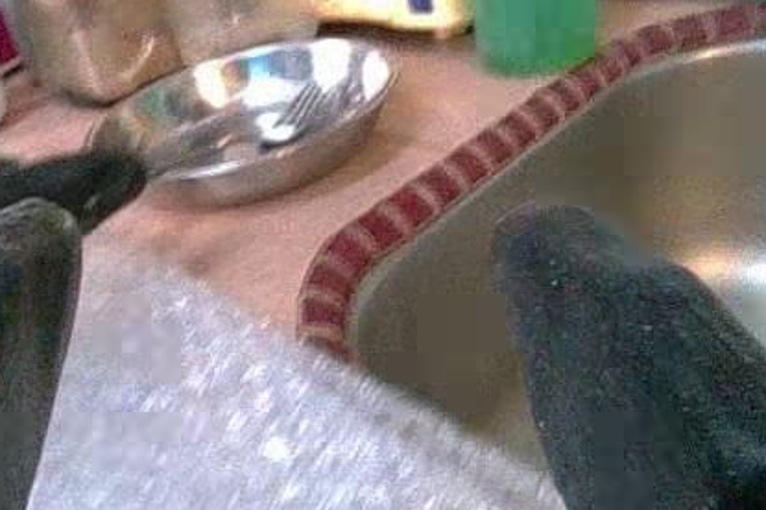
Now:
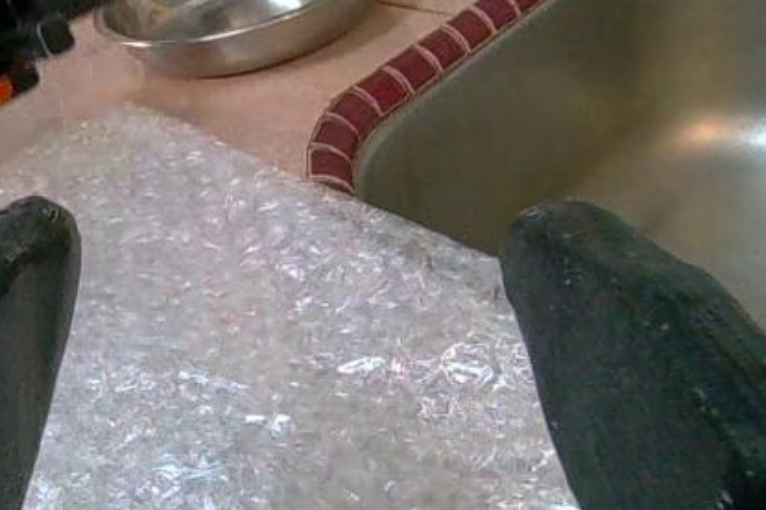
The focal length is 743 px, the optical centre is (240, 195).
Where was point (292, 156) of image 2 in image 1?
[282, 305]
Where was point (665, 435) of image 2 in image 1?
on the gripper
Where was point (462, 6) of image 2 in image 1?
[458, 142]
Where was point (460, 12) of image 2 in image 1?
[457, 147]
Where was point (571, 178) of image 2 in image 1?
hidden
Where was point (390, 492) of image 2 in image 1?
out of view
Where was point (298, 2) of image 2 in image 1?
[291, 133]
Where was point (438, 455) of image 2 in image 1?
out of view
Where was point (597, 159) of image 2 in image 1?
hidden
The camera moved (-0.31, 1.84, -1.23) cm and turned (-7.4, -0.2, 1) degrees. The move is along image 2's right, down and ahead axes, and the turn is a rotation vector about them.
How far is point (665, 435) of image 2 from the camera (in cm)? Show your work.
Same point in image 1: it moves with the camera, so can't triangulate
Depth ≈ 6.5 cm
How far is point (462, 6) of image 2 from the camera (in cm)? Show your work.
Same point in image 1: (458, 142)
Lens distortion: small
With the camera's turn undone = (458, 142) rotated by (7.4, 0.2, -1) degrees = (463, 40)
Parallax in y = 40 − 6 = 34 px
Pixels from centre = 40 − 195 = -155 px
Depth = (focal length × move down − pixels from centre × move ahead) ÷ parallax = (743 × 1.84 − (-155) × (-1.23)) ÷ 34 = (1367.12 − 190.65) ÷ 34 = 1176.47 ÷ 34 = 34.6 cm
